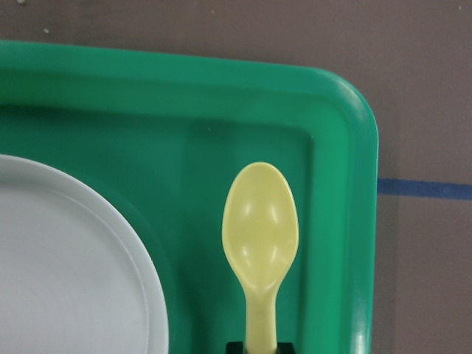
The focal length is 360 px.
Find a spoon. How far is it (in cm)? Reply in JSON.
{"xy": [260, 228], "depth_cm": 17.2}
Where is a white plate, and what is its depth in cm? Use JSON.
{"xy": [66, 258], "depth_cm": 19.2}
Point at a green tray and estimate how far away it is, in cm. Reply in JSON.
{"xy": [346, 221], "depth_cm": 18.9}
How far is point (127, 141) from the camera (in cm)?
20.5
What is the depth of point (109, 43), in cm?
21.3
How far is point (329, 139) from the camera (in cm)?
20.7
